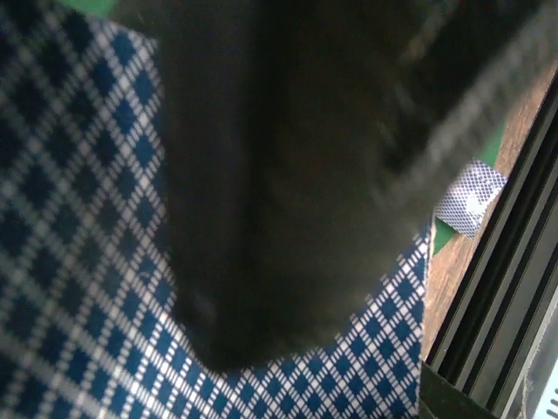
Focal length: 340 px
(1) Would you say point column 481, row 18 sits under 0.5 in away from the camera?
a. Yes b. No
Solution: b
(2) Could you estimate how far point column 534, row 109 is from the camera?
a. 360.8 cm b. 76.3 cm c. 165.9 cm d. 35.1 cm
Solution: d
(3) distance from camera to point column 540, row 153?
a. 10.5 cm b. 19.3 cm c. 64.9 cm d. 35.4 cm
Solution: d
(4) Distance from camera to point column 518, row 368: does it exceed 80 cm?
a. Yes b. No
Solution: b
